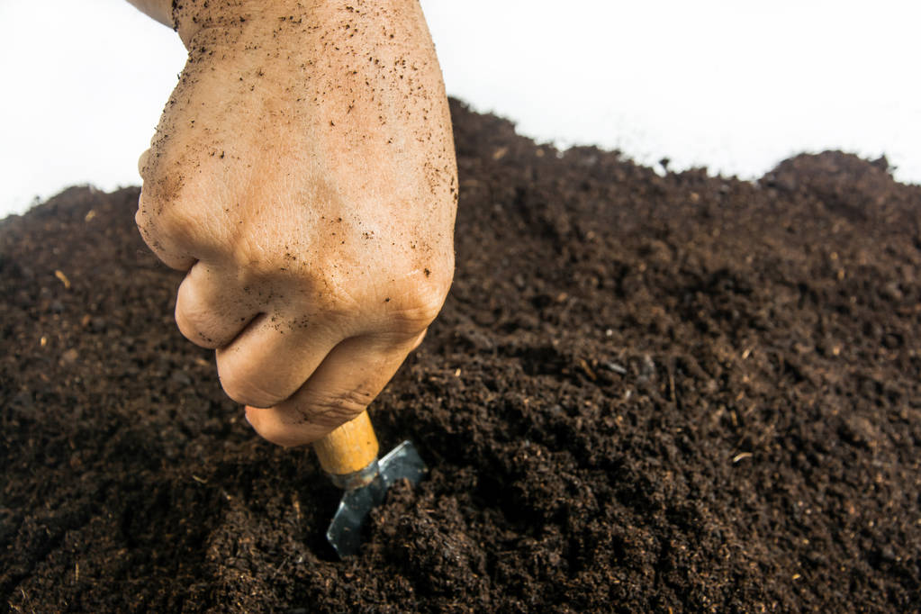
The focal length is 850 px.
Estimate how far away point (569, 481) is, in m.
0.283
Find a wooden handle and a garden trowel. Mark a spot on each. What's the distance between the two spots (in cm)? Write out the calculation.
Wooden handle: at (348, 446), depth ≈ 26.7 cm
Garden trowel: at (361, 476), depth ≈ 27.9 cm
Difference across the image ≈ 1.2 cm
Depth difference = 27.9 − 26.7 = 1.2 cm
Total distance = √(difference across the image² + depth difference²) = √(1.2² + 1.2²) = 1.7 cm
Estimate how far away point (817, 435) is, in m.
0.323
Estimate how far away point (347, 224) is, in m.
0.192
